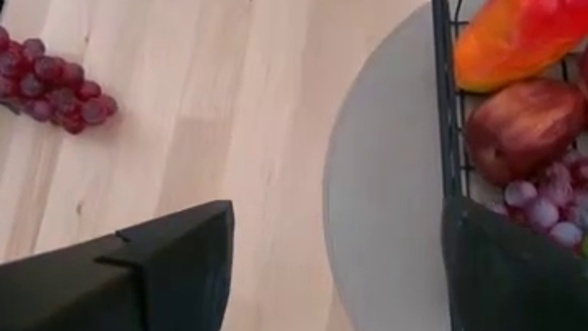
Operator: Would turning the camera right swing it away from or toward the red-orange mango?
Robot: toward
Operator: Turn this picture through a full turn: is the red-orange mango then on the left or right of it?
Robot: right
